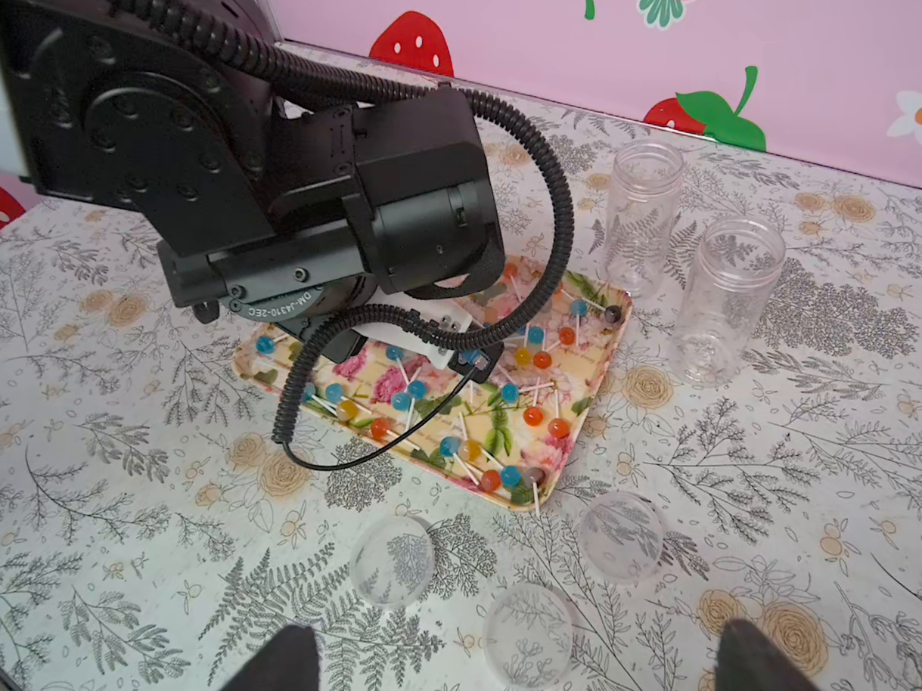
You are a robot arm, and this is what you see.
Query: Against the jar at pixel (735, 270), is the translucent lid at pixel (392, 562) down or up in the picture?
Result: down
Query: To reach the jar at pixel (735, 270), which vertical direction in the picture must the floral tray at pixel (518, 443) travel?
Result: up
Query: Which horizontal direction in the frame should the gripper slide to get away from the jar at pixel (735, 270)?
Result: left
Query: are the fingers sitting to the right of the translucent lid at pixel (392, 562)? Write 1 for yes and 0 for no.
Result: 1
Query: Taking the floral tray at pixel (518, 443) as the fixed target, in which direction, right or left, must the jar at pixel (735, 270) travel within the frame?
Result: left
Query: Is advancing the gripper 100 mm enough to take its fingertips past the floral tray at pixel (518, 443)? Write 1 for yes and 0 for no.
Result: 0
